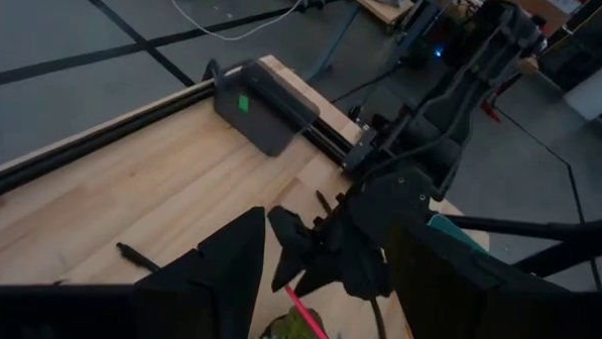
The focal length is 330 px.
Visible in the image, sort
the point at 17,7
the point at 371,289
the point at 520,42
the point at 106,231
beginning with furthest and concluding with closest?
the point at 17,7 → the point at 106,231 → the point at 520,42 → the point at 371,289

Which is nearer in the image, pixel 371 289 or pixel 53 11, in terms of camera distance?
pixel 371 289

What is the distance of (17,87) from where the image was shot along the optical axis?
1.433m

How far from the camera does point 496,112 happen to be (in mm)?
4282

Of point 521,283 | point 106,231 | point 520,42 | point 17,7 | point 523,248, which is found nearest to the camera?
point 521,283

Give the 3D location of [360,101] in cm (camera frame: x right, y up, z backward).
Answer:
(48.8, 55.9, -268.7)

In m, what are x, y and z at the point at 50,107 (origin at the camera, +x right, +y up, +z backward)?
(-1.134, 0.281, -1.451)

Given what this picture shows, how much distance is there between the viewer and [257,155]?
649 millimetres

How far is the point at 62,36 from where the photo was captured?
172.8 centimetres

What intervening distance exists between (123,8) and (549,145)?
4.934 m

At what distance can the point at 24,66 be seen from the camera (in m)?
1.517

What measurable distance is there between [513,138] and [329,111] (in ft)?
13.254

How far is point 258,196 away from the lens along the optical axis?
0.589m

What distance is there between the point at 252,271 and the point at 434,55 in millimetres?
3420

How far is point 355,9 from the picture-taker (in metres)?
2.107

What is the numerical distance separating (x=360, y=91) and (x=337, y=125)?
2.068 metres

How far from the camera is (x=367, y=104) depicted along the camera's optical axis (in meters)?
2.650

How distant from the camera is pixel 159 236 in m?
0.464

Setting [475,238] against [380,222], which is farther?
[475,238]

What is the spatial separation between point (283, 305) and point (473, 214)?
8.167ft

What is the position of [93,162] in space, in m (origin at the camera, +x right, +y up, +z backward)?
(-0.311, 0.010, -0.482)

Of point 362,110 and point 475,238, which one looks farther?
point 362,110

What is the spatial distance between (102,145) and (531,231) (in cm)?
76.5
